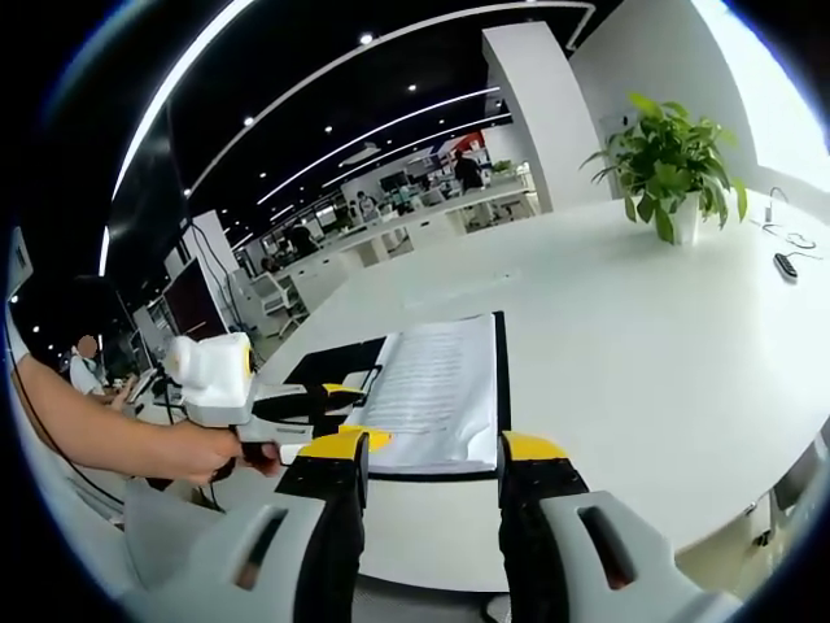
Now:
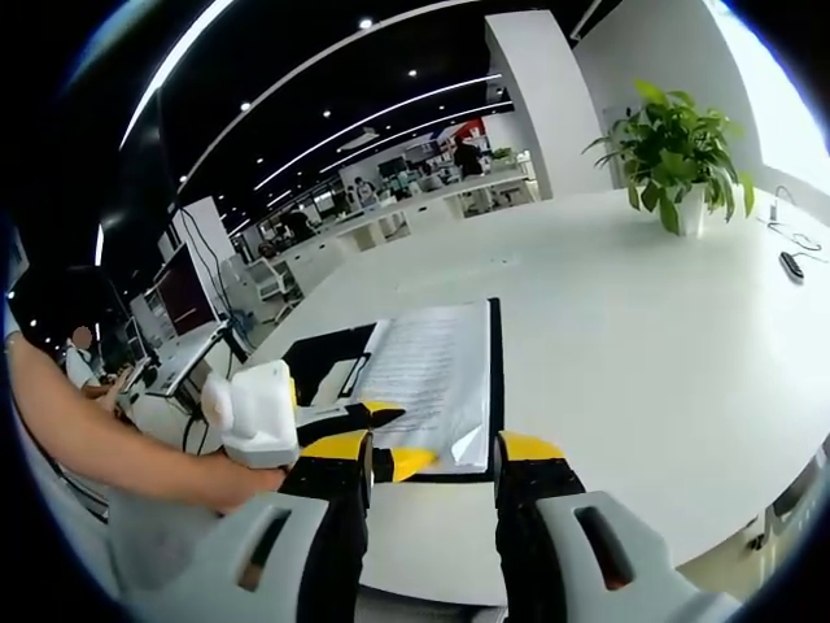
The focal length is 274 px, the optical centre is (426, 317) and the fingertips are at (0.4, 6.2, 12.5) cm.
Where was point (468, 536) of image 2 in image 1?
[475, 529]
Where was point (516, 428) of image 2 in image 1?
[521, 429]
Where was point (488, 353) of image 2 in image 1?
[494, 362]
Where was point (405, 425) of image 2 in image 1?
[416, 427]
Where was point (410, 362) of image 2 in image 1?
[419, 371]
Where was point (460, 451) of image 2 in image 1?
[468, 451]
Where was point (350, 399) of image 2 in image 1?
[365, 407]
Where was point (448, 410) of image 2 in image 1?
[457, 415]
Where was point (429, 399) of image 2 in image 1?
[439, 404]
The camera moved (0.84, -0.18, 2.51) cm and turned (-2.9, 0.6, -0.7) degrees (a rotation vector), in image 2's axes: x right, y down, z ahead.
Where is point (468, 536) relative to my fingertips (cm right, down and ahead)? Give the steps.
Match in image 1: (475, 529)
Lens distortion: too large to triangulate
Estimated depth ≈ 16.5 cm
Right of the camera ≈ 3.4 cm
Down from the camera ≈ 17.5 cm
From the fingertips = (right, down, depth) − fingertips = (3.4, 17.5, 16.5) − (0.4, 6.2, 12.5) = (3.0, 11.3, 4.0) cm
Between the fingers? no
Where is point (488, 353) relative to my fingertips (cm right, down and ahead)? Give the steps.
Match in image 1: (494, 362)
Lens distortion: small
Without the rotation = (494, 362) rotated by (2.9, -0.6, 0.7) degrees = (490, 349)
Shift in y = 349 − 353 = -4 px, too small to triangulate
Estimated depth ≈ 34.3 cm
Right of the camera ≈ 7.9 cm
Down from the camera ≈ 4.7 cm
From the fingertips = (right, down, depth) − fingertips = (7.9, 4.7, 34.3) − (0.4, 6.2, 12.5) = (7.5, -1.5, 21.8) cm
Between the fingers? no
